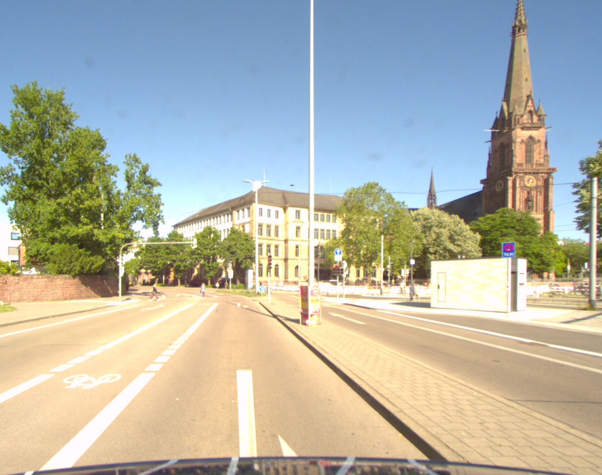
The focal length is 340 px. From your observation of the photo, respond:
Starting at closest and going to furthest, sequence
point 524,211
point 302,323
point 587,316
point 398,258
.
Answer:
1. point 302,323
2. point 587,316
3. point 398,258
4. point 524,211

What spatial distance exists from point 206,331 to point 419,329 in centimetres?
764

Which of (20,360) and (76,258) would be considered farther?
(76,258)

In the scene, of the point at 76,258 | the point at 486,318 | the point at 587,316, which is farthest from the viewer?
the point at 76,258

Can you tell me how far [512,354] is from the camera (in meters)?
8.91

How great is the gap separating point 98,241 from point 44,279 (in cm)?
640

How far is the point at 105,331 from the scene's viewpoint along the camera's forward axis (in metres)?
11.0

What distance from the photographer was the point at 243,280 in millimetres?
77313

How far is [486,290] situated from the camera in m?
19.8

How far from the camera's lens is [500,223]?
295 ft

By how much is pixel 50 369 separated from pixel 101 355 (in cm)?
142

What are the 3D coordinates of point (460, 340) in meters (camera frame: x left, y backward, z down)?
(-4.53, -10.78, 3.06)

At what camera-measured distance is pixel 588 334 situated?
483 inches

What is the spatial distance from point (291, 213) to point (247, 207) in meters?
10.4

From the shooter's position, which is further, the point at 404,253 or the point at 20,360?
the point at 404,253

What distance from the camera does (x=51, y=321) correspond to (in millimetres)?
13960

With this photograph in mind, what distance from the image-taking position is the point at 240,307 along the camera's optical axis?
21436mm

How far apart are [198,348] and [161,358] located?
1.20m

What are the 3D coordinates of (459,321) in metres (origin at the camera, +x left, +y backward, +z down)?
(-6.43, -15.49, 3.59)

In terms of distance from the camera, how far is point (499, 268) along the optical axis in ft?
64.1

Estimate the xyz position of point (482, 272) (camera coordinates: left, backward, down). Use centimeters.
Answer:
(-921, -2001, 196)

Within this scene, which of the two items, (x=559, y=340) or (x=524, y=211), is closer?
(x=559, y=340)

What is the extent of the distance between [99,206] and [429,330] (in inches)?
1153
